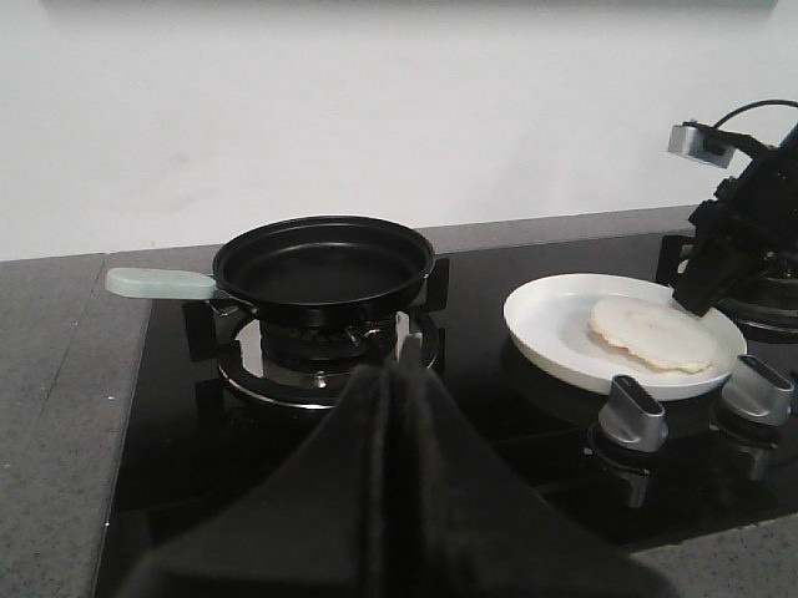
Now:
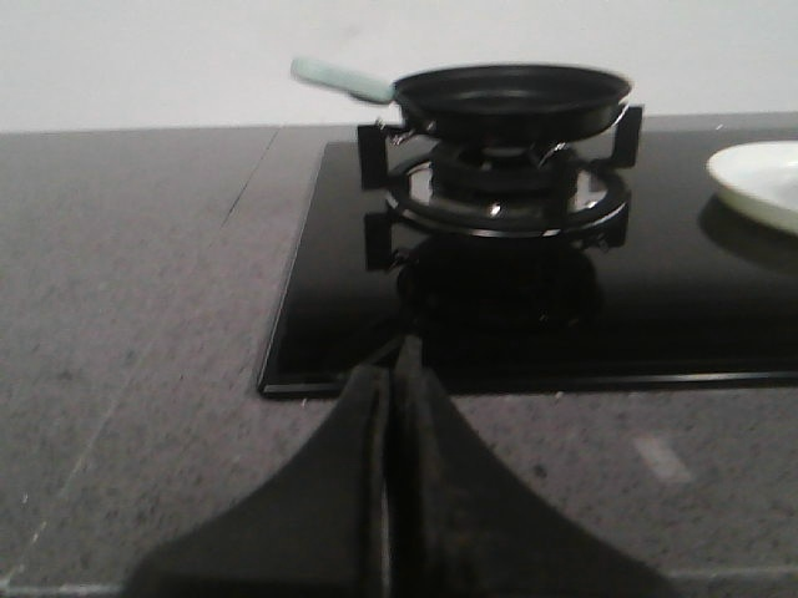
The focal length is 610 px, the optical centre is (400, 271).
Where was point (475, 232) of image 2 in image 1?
[302, 405]
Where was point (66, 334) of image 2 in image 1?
out of view
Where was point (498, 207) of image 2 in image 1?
[322, 376]
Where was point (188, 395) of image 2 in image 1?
out of view
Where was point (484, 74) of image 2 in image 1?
[307, 228]
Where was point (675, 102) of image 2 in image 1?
[484, 212]
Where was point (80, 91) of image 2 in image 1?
out of view
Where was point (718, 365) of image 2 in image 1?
hidden
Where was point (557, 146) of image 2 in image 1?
[371, 322]
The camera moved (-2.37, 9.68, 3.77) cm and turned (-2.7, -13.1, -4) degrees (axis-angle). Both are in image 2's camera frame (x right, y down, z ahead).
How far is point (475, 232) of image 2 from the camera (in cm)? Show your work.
Match in image 1: (302, 405)
Lens distortion: small
Corrected for the turn = (302, 405) rotated by (2.7, 13.1, 4) degrees = (435, 372)
Disparity in y = 372 - 232 = 140 px
Pixels from centre = 372 - 271 = 101 px
Depth = (focal length * move down - pixels from centre * move ahead) / disparity = (610 * 9.68 - 101 * 3.77) / 140 = (5904.8 - 380.77) / 140 = 5524.03 / 140 = 39.5 cm
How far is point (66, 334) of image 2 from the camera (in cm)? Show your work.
Match in image 1: out of view, so can't triangulate
Depth: about 31.2 cm
